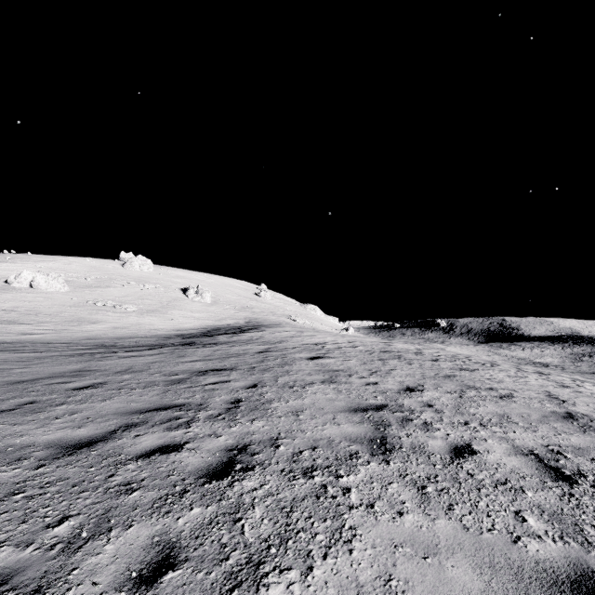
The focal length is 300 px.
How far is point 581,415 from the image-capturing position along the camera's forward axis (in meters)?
6.46

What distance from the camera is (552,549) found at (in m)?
2.40

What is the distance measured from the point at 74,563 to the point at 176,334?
31845 mm

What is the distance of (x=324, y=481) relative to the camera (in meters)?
3.23

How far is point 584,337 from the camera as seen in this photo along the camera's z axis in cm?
7194

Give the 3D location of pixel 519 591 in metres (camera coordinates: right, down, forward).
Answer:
(1.49, 1.97, 2.00)

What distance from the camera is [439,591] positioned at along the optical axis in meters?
1.96

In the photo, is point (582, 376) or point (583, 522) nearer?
point (583, 522)

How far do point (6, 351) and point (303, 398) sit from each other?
51.6 ft

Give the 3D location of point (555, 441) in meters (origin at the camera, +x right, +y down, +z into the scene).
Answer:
(4.18, 2.33, 4.82)

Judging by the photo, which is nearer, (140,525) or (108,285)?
(140,525)

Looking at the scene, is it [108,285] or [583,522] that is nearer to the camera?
[583,522]

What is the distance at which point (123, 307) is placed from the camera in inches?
1700

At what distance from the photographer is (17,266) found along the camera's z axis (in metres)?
54.1

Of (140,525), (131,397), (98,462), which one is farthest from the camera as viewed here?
(131,397)

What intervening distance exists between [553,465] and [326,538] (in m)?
3.52

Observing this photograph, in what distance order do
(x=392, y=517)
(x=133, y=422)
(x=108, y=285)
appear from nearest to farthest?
(x=392, y=517) → (x=133, y=422) → (x=108, y=285)

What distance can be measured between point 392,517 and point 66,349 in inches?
734

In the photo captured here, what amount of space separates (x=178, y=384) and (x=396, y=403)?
5.43 metres

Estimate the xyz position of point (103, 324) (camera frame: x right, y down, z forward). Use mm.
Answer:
(-22031, 3117, 33812)

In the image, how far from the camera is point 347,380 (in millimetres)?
8562

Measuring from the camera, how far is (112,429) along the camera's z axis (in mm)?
4617

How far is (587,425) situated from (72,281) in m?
64.7
